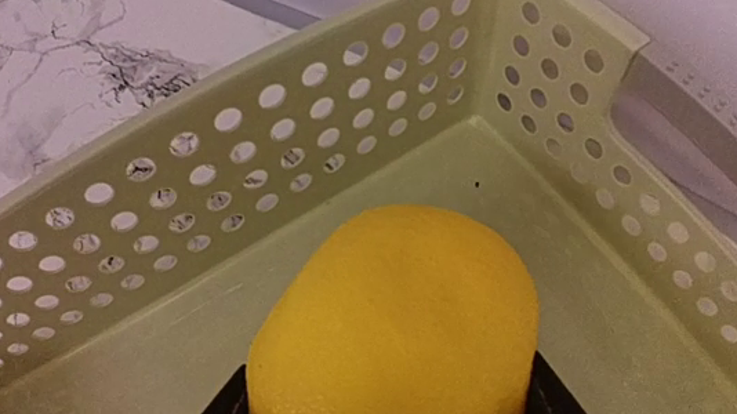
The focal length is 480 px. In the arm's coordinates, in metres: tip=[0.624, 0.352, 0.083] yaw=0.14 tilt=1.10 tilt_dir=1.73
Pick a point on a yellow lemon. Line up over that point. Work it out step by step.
Yellow lemon: pixel (398, 342)
Spot straight below the gripper: (378, 386)
Error right in the picture ~ 0.005 m
Error up in the picture ~ 0.004 m
Picture right, in the arm's axes = (cos(yaw), sin(yaw)) = (cos(0.14), sin(0.14)) = (0.990, 0.140)
Picture up, in the arm's axes = (-sin(yaw), cos(yaw)) = (-0.140, 0.990)
Move = error right * picture right + error up * picture up = 0.005 * (0.990, 0.140) + 0.004 * (-0.140, 0.990) = (0.004, 0.005) m
Goal = tip + move = (0.624, 0.352) + (0.004, 0.005) = (0.628, 0.357) m
Length of the move = sqrt(0.004**2 + 0.005**2) = 0.006 m
Lined up to begin with (within 0.02 m)? 0.006 < 0.02, so yes
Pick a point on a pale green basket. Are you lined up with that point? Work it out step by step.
Pale green basket: pixel (605, 301)
Spot straight below the gripper: (378, 386)
Error right in the picture ~ 0.086 m
Error up in the picture ~ 0.034 m
Picture right, in the arm's axes = (cos(yaw), sin(yaw)) = (cos(0.14), sin(0.14)) = (0.990, 0.140)
Picture up, in the arm's axes = (-sin(yaw), cos(yaw)) = (-0.140, 0.990)
Move = error right * picture right + error up * picture up = 0.086 * (0.990, 0.140) + 0.034 * (-0.140, 0.990) = (0.080, 0.046) m
Goal = tip + move = (0.624, 0.352) + (0.080, 0.046) = (0.704, 0.398) m
Length of the move = sqrt(0.080**2 + 0.046**2) = 0.092 m
Lined up (within 0.02 m)? 0.092 >= 0.02, so no
